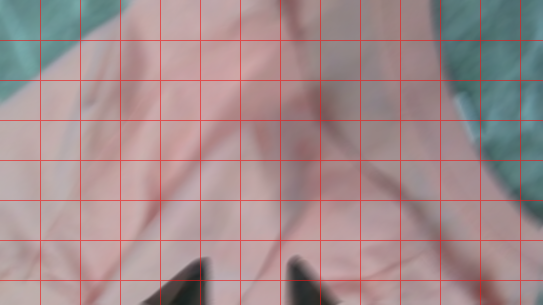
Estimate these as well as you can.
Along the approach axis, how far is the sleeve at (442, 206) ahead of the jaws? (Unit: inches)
Around 3.0 in forward.
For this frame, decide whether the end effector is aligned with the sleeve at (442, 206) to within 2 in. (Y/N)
N
